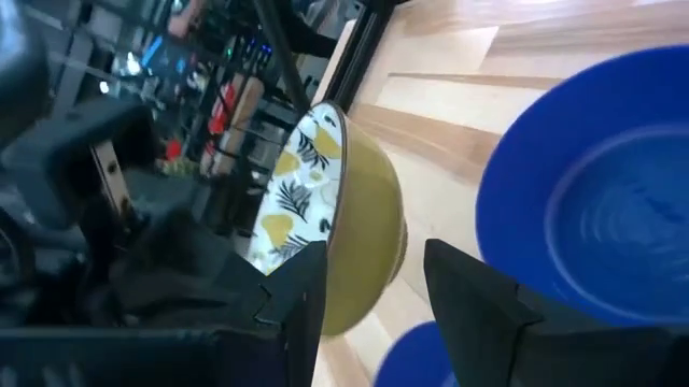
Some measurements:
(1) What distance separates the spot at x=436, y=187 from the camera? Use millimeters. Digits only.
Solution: 293
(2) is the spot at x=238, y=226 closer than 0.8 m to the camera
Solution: Yes
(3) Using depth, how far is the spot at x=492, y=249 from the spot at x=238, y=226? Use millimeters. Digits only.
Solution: 413
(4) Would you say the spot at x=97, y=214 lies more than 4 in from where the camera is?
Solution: Yes
